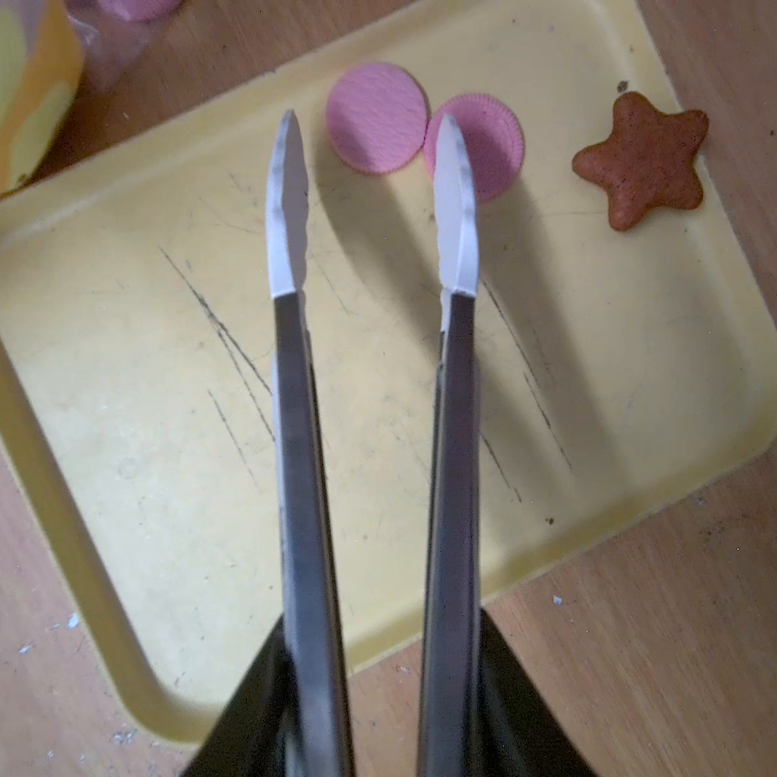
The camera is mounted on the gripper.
If every pixel's x is replaced by image width minus x, does the brown star-shaped cookie at (638,163) then sit to the left or right of the pink cookie at (375,106)?
A) right
B) left
Answer:
B
Would nudging the brown star-shaped cookie at (638,163) a little to the right in the camera's view make the gap between the brown star-shaped cookie at (638,163) and the gripper smaller or larger?
A) smaller
B) larger
Answer:
B
